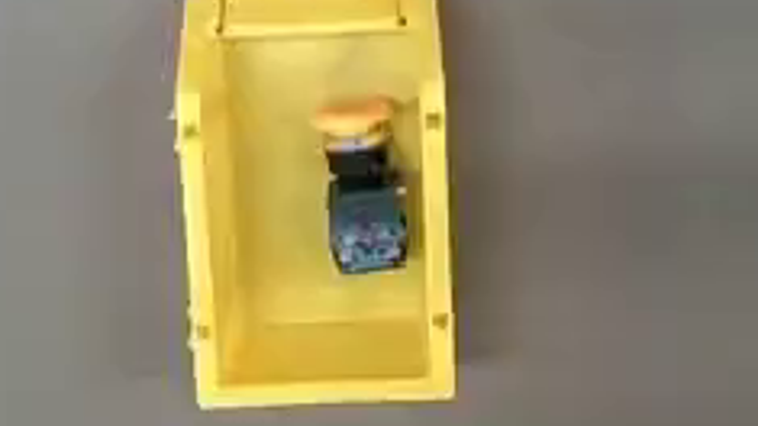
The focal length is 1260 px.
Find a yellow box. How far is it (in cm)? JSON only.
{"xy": [285, 330], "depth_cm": 61.0}
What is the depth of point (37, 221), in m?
0.612
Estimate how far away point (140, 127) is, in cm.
60.4
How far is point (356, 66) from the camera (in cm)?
59.8
